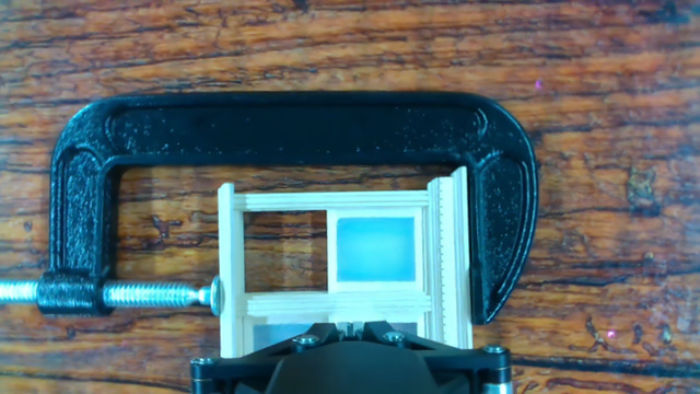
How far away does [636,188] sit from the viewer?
308 millimetres

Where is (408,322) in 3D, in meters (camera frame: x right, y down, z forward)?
(0.033, 0.073, 0.303)

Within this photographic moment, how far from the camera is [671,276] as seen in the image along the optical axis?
0.306 metres

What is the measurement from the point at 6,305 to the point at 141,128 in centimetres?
14.9

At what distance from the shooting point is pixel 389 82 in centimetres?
31.6

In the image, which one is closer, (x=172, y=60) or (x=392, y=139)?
(x=392, y=139)

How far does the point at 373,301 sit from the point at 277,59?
0.165 metres

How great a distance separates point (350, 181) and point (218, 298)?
10.8cm

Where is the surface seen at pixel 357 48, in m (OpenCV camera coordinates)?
(0.002, -0.099, 0.317)

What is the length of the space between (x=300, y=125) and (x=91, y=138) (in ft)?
0.425

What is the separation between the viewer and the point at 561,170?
1.017ft

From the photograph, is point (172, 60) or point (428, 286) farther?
point (172, 60)

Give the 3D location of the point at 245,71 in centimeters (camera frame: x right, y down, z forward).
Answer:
(-7.0, -8.5, 32.0)

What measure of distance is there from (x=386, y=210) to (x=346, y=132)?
0.177ft

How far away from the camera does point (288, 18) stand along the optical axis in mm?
319

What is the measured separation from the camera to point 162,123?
308 mm

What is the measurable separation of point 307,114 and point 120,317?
17.7 centimetres

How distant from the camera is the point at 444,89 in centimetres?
31.4

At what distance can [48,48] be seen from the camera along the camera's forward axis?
325 mm

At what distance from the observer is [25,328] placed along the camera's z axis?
32.1cm
